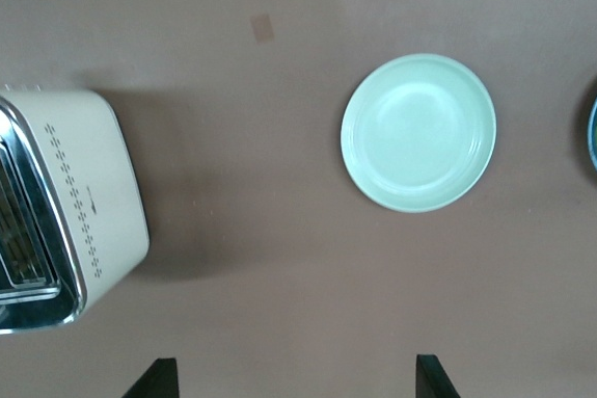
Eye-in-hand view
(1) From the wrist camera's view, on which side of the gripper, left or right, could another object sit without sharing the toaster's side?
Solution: Right
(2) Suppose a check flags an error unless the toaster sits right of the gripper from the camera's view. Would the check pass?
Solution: No
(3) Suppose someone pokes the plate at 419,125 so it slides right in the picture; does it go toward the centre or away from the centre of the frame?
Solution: Away from the centre
